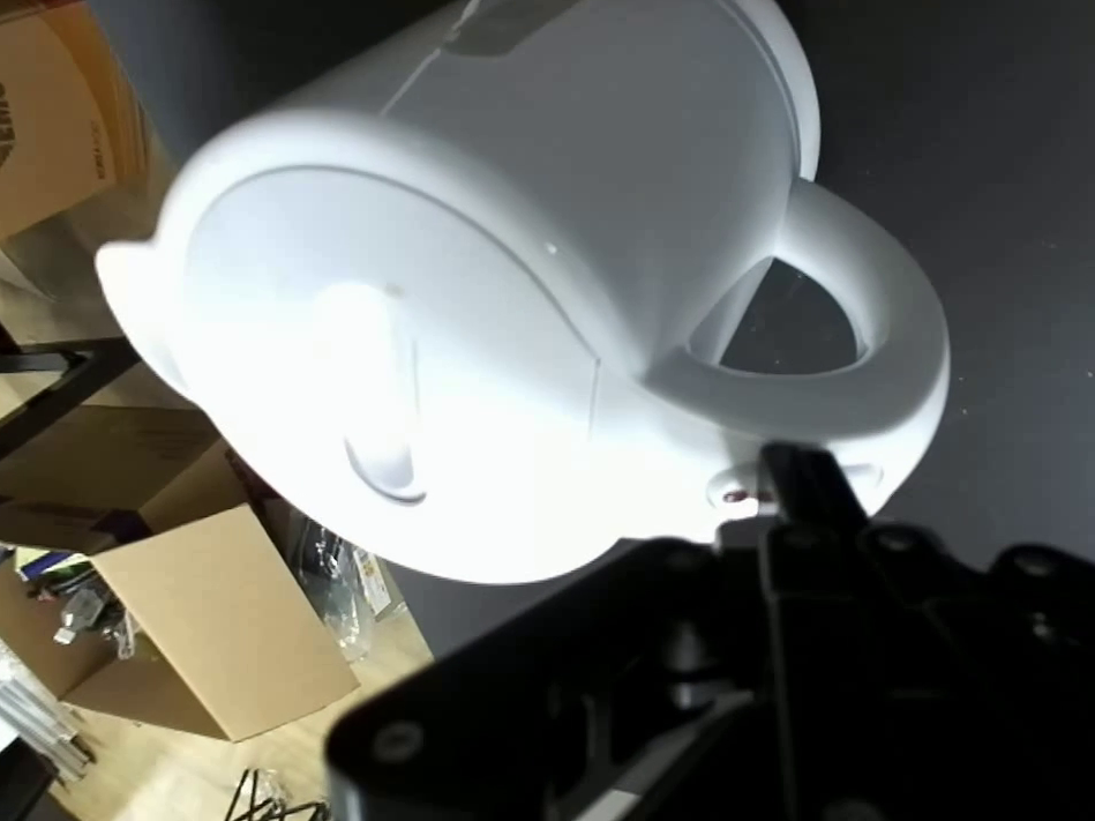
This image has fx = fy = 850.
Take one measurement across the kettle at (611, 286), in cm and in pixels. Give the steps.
True size ≈ 18.7 cm
Edge pixels: (262, 477), (815, 175)
Apparent size = sqrt((815 - 262)^2 + (477 - 175)^2) = 630 px
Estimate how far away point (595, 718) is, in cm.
10.4
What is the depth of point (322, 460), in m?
0.21
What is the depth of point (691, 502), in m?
0.18
